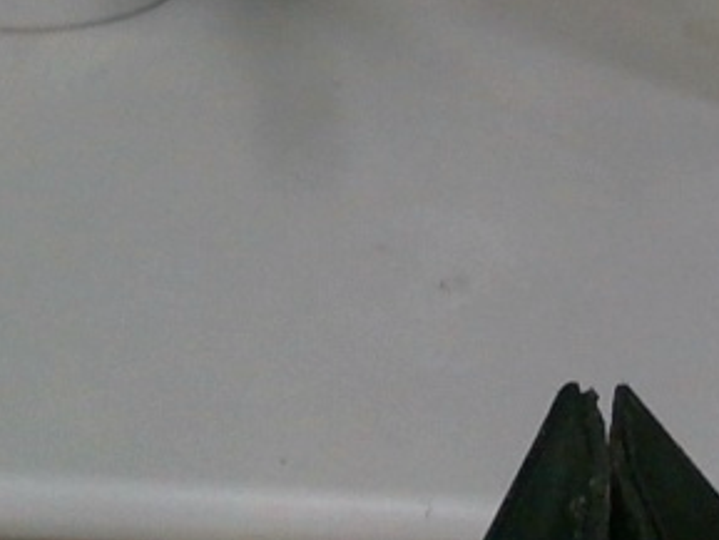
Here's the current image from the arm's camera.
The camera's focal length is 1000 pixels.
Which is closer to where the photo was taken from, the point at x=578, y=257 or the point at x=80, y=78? The point at x=578, y=257.
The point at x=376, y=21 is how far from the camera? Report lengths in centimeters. 56.2 centimetres.
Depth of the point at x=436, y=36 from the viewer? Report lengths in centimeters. 54.5 centimetres.
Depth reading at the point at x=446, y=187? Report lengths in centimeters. 41.5 centimetres.
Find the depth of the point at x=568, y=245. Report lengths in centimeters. 37.8 centimetres.
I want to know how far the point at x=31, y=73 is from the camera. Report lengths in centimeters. 51.1 centimetres.
